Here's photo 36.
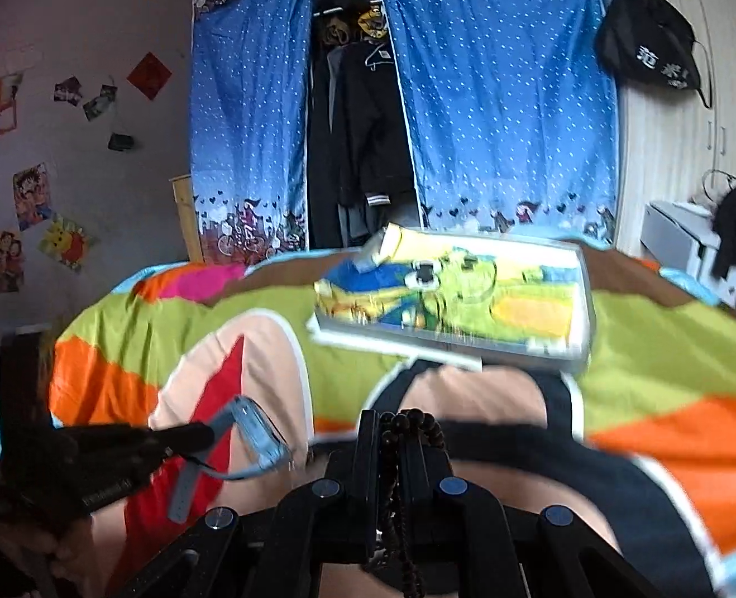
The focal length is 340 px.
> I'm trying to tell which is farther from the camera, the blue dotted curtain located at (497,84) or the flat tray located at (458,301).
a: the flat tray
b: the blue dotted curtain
b
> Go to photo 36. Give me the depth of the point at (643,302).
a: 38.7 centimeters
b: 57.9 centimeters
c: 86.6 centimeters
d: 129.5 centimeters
a
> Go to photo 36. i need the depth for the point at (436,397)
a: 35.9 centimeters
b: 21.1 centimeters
a
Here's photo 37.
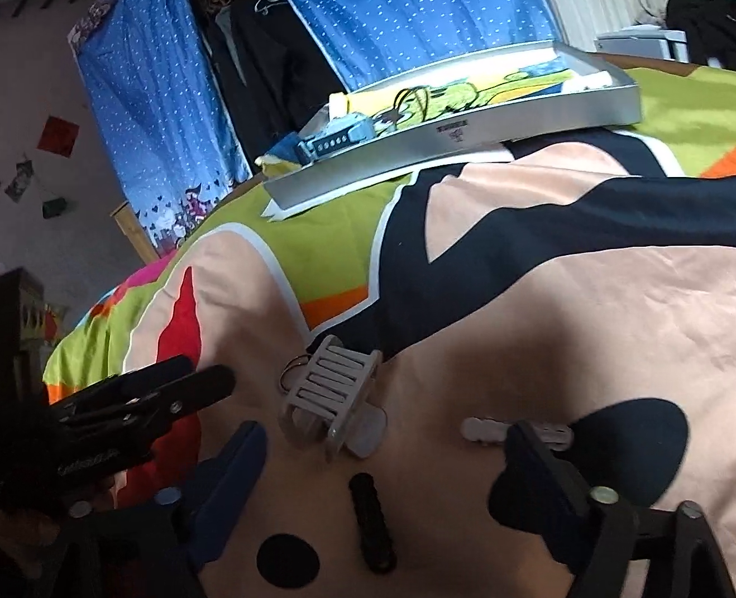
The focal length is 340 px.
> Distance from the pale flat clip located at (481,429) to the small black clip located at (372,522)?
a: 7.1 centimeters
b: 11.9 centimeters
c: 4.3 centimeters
a
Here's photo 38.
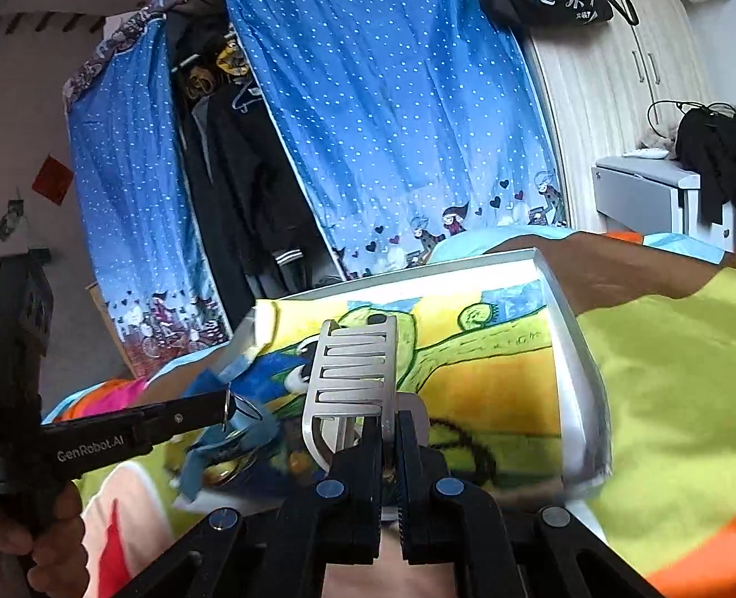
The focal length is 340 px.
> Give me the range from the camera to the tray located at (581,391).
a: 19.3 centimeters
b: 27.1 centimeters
a
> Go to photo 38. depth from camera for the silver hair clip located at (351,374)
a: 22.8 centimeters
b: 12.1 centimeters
b
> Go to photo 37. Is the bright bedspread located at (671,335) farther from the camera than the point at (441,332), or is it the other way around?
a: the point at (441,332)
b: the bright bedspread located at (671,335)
a
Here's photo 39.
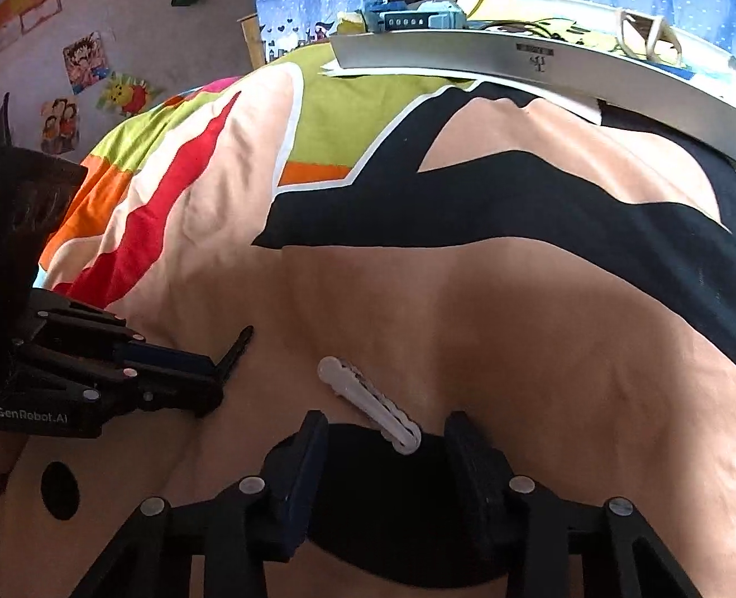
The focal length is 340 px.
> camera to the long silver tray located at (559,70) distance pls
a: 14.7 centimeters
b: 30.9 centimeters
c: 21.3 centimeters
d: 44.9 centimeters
a
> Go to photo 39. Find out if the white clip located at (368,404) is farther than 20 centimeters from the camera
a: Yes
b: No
b
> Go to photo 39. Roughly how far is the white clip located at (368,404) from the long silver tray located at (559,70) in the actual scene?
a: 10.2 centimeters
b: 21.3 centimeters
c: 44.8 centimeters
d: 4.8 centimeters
b
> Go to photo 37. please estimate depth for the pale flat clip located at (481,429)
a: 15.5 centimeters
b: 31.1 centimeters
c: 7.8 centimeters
a
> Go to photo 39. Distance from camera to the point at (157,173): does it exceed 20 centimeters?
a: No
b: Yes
b
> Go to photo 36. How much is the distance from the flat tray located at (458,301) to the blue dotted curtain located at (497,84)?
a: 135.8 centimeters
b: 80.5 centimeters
b
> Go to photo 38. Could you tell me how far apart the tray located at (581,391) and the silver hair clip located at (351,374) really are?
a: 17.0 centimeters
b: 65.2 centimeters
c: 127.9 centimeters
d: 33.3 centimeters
a
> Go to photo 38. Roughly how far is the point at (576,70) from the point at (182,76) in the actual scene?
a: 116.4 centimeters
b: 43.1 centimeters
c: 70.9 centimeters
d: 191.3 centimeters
a
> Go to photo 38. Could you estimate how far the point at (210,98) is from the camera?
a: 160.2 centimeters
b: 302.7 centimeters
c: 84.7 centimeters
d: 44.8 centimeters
c
